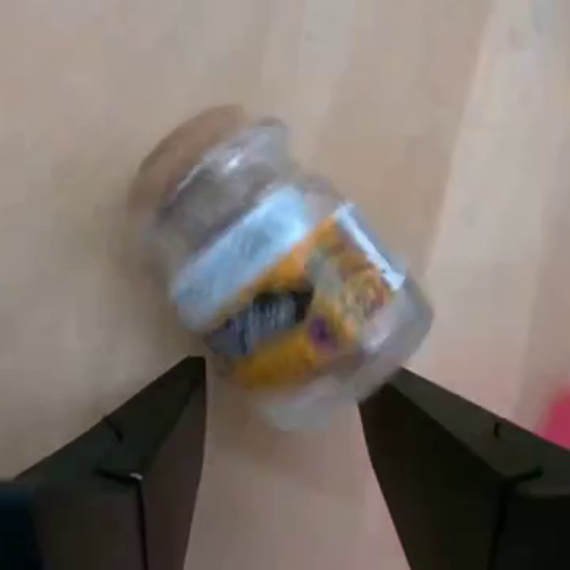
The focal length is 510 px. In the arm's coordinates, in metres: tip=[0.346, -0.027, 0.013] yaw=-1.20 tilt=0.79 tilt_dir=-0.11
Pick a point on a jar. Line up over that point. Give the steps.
Jar: pixel (279, 322)
Going straight down, the gripper lands at: (280, 374)
Offset right in the image ≈ -0.009 m
Offset up in the image ≈ 0.007 m
Image right, in the arm's axes = (cos(yaw), sin(yaw)) = (cos(-1.20), sin(-1.20)) = (0.362, -0.932)
Image up, in the arm's axes = (-sin(yaw), cos(yaw)) = (0.932, 0.362)
Move = offset right · image right + offset up · image up = -0.009 · (0.362, -0.932) + 0.007 · (0.932, 0.362) = (0.003, 0.011) m
New position = tip + move = (0.346, -0.027) + (0.003, 0.011) = (0.349, -0.016) m
Length of the move = √(0.003² + 0.011²) = 0.011 m
Lined up already (within 0.02 m)? 0.011 < 0.02, so yes
